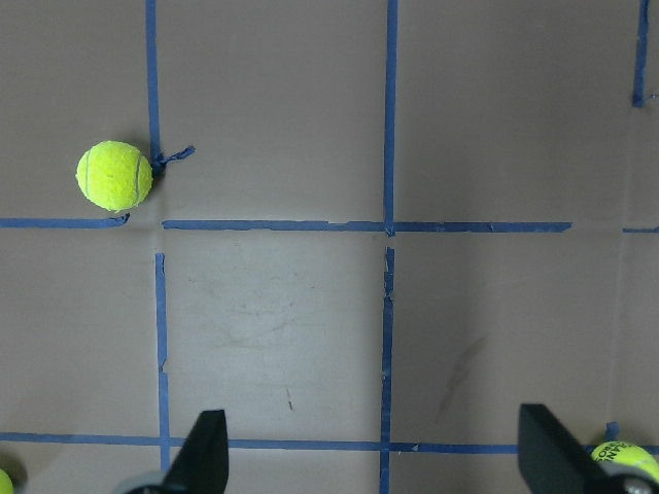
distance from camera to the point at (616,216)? 19.0in
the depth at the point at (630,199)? 18.9in
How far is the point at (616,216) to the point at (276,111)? 14.2in
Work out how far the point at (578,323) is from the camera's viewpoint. 19.6in
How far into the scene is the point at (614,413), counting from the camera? 19.9in
